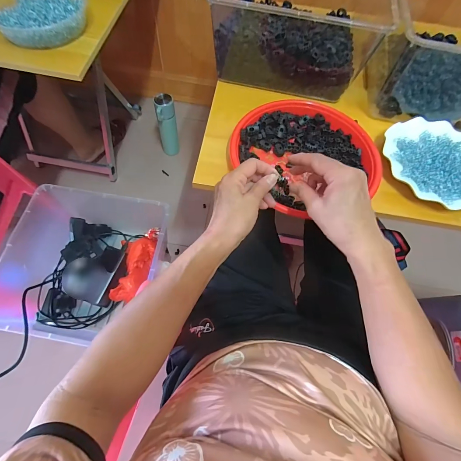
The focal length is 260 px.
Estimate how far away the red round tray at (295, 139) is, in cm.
43.5
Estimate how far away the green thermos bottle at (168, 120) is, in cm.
97.9
